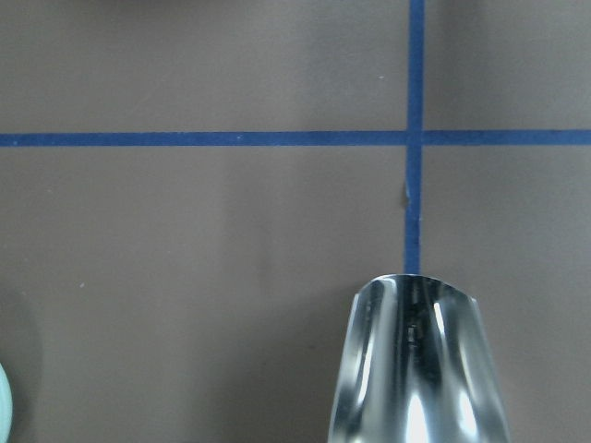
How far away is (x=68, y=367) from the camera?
29.5 cm

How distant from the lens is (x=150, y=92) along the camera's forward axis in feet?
1.008

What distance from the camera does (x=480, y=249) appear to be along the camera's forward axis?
270 mm

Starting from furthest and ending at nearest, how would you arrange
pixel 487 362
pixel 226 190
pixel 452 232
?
pixel 226 190 > pixel 452 232 > pixel 487 362

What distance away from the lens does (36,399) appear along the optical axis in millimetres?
296

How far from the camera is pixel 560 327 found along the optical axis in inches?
10.26

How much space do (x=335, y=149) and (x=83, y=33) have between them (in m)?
0.210

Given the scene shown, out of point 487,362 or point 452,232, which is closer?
point 487,362

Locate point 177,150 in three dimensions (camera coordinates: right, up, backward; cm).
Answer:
(-8.4, 4.9, -30.1)

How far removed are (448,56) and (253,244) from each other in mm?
180

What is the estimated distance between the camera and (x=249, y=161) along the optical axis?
0.964 ft

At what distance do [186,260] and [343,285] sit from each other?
10.8 cm

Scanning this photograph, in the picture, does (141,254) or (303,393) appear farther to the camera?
(141,254)

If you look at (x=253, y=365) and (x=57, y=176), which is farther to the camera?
(x=57, y=176)

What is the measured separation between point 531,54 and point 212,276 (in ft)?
0.839

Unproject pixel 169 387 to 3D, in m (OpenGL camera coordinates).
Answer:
(-0.085, -0.112, -0.286)

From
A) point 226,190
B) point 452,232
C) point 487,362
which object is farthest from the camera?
point 226,190

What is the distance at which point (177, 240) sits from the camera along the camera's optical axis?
29.5 centimetres

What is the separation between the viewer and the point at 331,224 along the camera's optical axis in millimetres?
283

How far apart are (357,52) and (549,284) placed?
195 millimetres

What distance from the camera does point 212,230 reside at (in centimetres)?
29.2

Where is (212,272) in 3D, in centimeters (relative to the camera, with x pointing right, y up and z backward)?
(-5.7, -3.6, -29.0)
